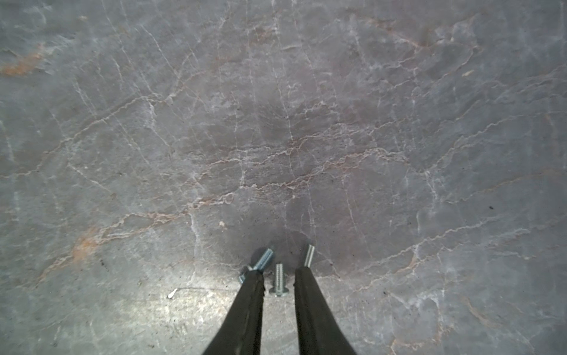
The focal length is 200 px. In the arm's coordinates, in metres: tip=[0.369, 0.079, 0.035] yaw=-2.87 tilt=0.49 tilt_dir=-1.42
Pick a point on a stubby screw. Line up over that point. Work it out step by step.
Stubby screw: at (262, 263)
Going straight down, the gripper lands at: (277, 263)
Offset right in the picture ~ -0.009 m
Offset up in the picture ~ 0.000 m
Picture right, in the arm's axes = (cos(yaw), sin(yaw)) = (cos(-2.87), sin(-2.87)) = (-0.963, -0.268)
Picture up, in the arm's axes = (-sin(yaw), cos(yaw)) = (0.268, -0.963)
Move = offset right * picture right + offset up * picture up = -0.009 * (-0.963, -0.268) + 0.000 * (0.268, -0.963) = (0.009, 0.002) m
Goal = tip + move = (0.369, 0.079) + (0.009, 0.002) = (0.378, 0.081) m
Length of the move = sqrt(0.009**2 + 0.002**2) = 0.009 m
Lined up before moving (within 0.02 m)? 0.009 < 0.02, so yes
